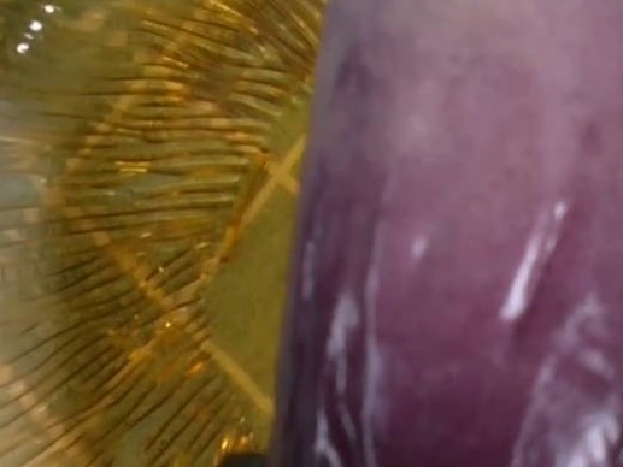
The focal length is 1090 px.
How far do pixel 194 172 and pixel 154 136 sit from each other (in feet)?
0.045

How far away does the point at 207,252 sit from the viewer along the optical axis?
249mm

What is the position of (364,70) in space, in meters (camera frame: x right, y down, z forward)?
(0.004, -0.014, 0.092)

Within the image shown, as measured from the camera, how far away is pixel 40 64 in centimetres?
26.4

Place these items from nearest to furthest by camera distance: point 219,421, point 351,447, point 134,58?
point 351,447
point 219,421
point 134,58

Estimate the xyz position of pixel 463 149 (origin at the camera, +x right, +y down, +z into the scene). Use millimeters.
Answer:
(12, -7, 86)

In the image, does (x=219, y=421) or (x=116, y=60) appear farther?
(x=116, y=60)

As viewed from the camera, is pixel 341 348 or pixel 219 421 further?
pixel 219 421

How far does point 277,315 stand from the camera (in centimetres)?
23.6

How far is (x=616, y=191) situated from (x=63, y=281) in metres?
0.189

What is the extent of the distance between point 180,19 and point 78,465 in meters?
0.104

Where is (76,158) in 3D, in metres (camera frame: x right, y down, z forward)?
(-0.054, -0.018, 0.263)

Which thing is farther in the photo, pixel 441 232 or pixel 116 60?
pixel 116 60

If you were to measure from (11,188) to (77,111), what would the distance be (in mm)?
23

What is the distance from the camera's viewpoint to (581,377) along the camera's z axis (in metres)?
0.080

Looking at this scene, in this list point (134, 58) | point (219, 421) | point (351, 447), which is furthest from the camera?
point (134, 58)

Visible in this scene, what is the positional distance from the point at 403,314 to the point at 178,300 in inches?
6.61

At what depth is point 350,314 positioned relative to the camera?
8.7 cm

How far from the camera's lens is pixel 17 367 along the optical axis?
247mm

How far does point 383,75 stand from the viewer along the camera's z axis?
0.298ft

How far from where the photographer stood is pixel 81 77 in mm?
265

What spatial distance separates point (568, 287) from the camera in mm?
81

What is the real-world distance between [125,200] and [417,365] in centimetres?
18.4
